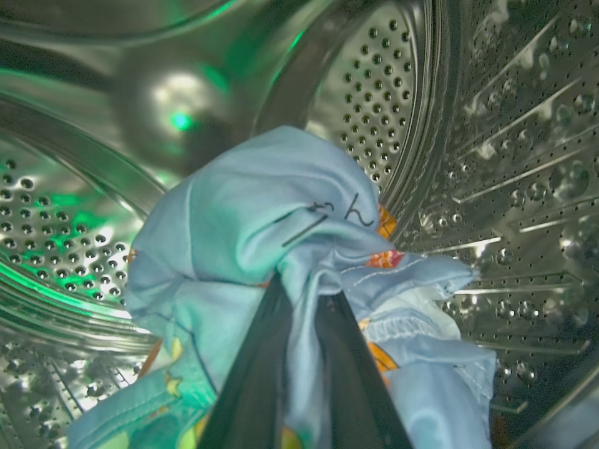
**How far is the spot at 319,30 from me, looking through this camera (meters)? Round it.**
About 0.24 m

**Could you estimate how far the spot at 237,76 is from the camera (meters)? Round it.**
About 0.25 m

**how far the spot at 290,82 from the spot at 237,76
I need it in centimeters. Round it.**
About 5 cm

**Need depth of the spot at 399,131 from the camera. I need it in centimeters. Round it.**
About 32 cm

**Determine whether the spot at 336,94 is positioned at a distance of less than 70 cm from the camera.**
Yep

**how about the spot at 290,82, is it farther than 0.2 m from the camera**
Yep

